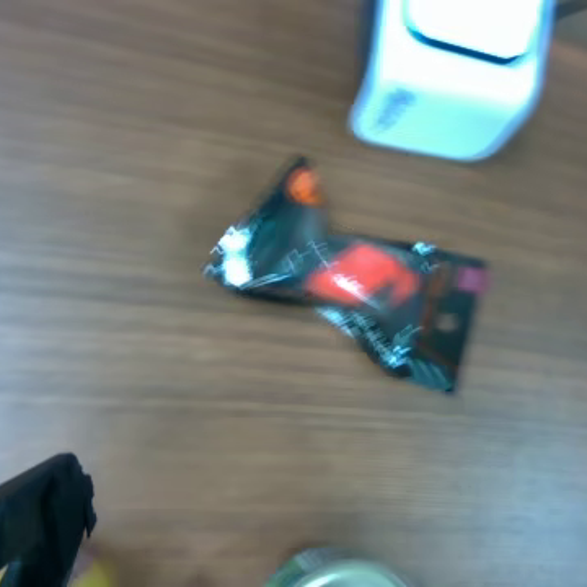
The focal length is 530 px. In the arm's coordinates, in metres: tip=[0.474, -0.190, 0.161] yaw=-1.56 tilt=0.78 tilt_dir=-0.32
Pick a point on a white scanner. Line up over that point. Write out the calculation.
White scanner: at (449, 92)
Spot straight below the gripper: (239, 454)
Offset right in the picture ≈ 0.087 m
Offset up in the picture ≈ 0.180 m
Picture right, in the arm's axes = (cos(yaw), sin(yaw)) = (cos(-1.56), sin(-1.56)) = (0.011, -1.000)
Picture up, in the arm's axes = (-sin(yaw), cos(yaw)) = (1.000, 0.011)
Move = offset right × picture right + offset up × picture up = 0.087 × (0.011, -1.000) + 0.180 × (1.000, 0.011) = (0.181, -0.085) m
New position = tip + move = (0.474, -0.190) + (0.181, -0.085) = (0.655, -0.275) m
Length of the move = √(0.181² + (-0.085)²) = 0.200 m
Lined up before moving (within 0.02 m)? 0.200 ≥ 0.02, so no
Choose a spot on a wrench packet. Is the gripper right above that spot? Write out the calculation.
Wrench packet: at (395, 291)
Spot straight below the gripper: (239, 454)
Offset right in the picture ≈ 0.073 m
Offset up in the picture ≈ 0.083 m
Picture right, in the arm's axes = (cos(yaw), sin(yaw)) = (cos(-1.56), sin(-1.56)) = (0.011, -1.000)
Picture up, in the arm's axes = (-sin(yaw), cos(yaw)) = (1.000, 0.011)
Move = offset right × picture right + offset up × picture up = 0.073 × (0.011, -1.000) + 0.083 × (1.000, 0.011) = (0.084, -0.072) m
New position = tip + move = (0.474, -0.190) + (0.084, -0.072) = (0.558, -0.262) m
Length of the move = √(0.084² + (-0.072)²) = 0.111 m
Lined up (within 0.02 m)? 0.111 ≥ 0.02, so no
